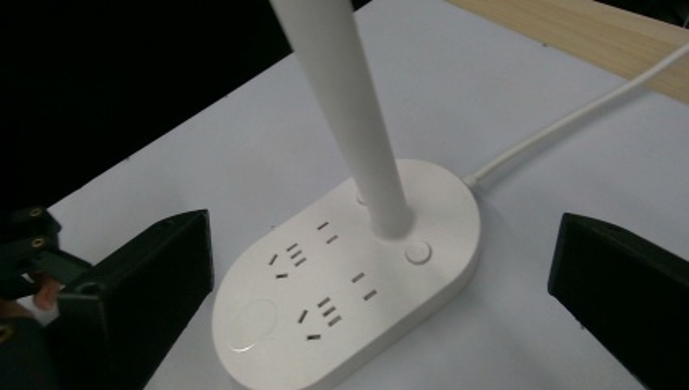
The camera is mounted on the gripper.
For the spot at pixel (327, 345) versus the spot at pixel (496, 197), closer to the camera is the spot at pixel (327, 345).
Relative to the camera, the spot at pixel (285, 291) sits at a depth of 214 millimeters.
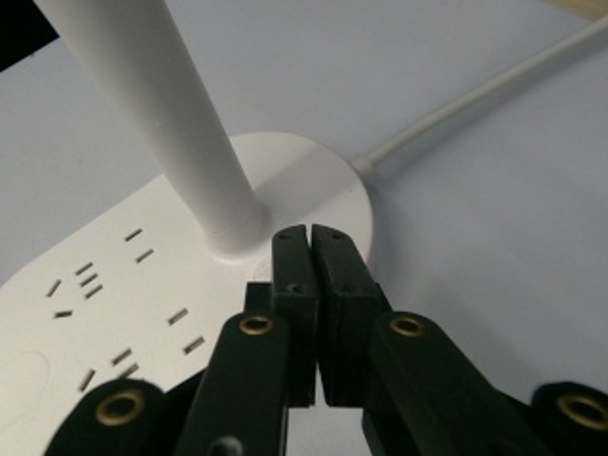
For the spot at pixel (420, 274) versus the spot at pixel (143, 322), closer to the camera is the spot at pixel (143, 322).
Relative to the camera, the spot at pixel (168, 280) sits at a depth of 153 millimeters.
